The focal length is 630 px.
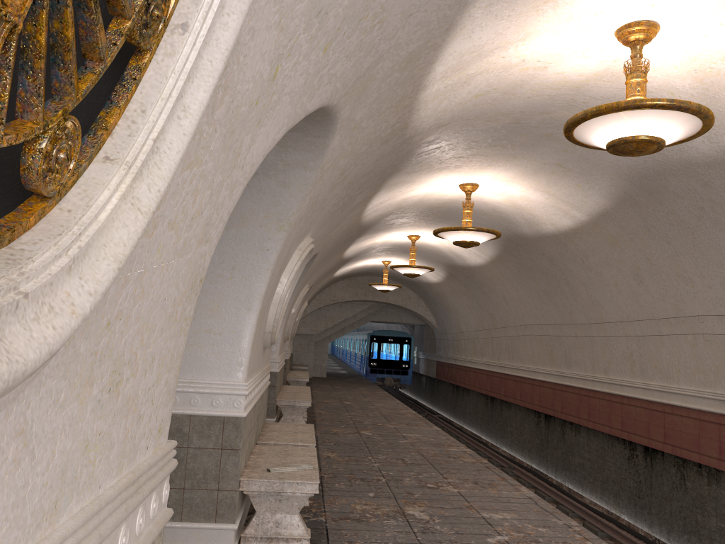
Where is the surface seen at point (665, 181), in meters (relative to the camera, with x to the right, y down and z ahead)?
(3.38, -1.01, 7.00)

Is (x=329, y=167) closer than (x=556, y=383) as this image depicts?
Yes

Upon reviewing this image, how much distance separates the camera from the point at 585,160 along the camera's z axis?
295 inches

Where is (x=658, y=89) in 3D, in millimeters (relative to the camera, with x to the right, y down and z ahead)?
(2607, -1604, 5525)

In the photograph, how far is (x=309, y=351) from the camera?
977 inches

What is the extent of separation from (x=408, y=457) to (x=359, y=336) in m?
24.2

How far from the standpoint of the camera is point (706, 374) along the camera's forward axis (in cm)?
803

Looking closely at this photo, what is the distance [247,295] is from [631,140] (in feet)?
9.84

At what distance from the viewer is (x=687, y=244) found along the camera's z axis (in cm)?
759

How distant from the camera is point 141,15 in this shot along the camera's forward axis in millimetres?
902

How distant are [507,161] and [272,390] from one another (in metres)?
5.46

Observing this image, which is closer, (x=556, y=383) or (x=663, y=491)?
(x=663, y=491)

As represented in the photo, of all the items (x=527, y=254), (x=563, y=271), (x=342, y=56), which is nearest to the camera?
(x=342, y=56)

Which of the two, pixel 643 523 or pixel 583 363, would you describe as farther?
pixel 583 363

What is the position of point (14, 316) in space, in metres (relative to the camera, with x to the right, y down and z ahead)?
(-0.38, 0.05, 0.68)

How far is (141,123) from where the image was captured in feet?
3.21

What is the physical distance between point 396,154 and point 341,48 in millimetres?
3962

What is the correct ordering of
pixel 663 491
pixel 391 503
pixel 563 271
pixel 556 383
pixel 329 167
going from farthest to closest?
pixel 556 383 → pixel 563 271 → pixel 663 491 → pixel 391 503 → pixel 329 167

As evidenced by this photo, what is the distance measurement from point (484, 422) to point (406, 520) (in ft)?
41.9

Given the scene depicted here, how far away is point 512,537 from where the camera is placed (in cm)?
538

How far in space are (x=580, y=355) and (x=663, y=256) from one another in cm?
392

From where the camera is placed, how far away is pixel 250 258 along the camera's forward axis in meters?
4.71

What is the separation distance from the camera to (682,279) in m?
8.06
